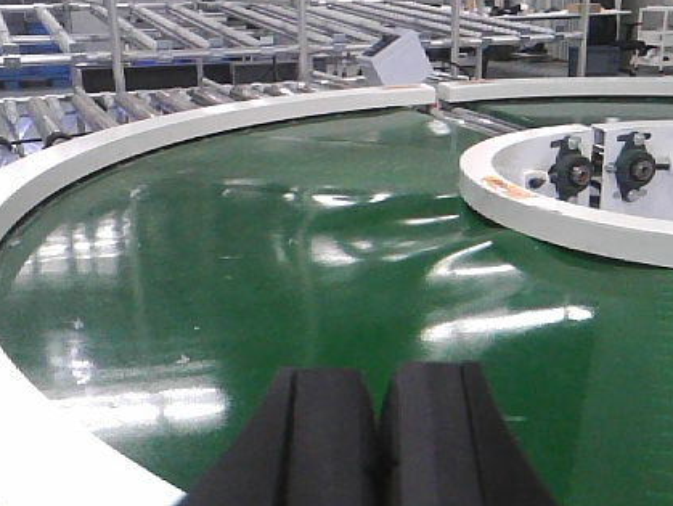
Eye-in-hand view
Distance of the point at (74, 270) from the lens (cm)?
around 72.8 centimetres

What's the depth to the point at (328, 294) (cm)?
around 66.3 centimetres

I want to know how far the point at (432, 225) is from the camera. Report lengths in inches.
around 32.6 inches

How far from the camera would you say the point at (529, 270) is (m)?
around 0.698 metres

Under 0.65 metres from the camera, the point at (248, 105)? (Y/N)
N

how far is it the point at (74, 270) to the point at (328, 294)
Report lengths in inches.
around 9.3 inches

